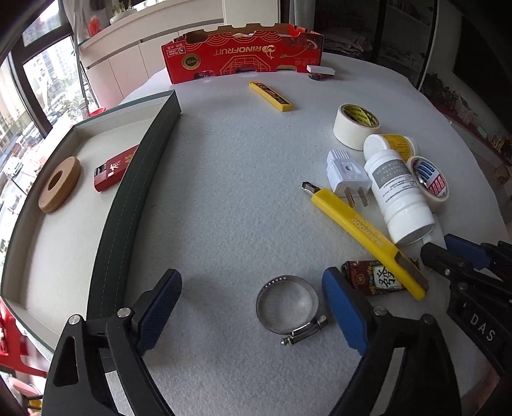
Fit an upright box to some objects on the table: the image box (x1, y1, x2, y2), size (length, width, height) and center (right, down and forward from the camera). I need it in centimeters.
1. white power plug: [326, 149, 372, 207]; [5.1, 3.4, 1.8]; [7.1, -2.4, 14.7] cm

